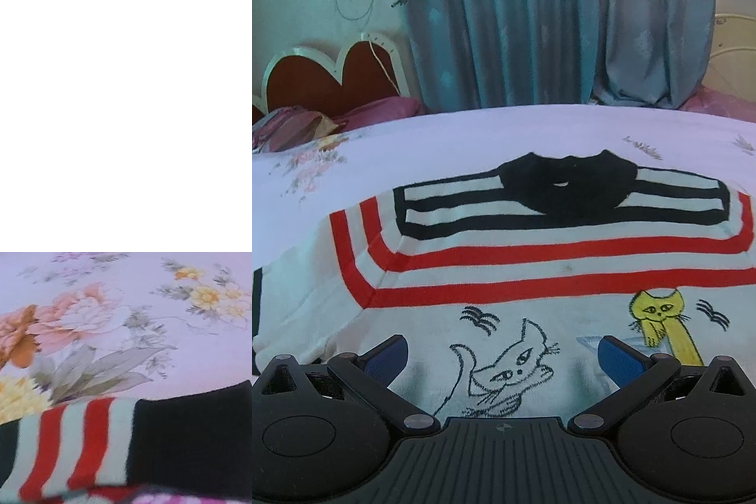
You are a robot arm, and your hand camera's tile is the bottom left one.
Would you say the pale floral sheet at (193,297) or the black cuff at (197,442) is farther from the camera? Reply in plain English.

The pale floral sheet is more distant.

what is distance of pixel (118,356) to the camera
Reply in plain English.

Looks like 26.8cm.

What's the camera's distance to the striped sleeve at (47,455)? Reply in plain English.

About 19.9cm from the camera.

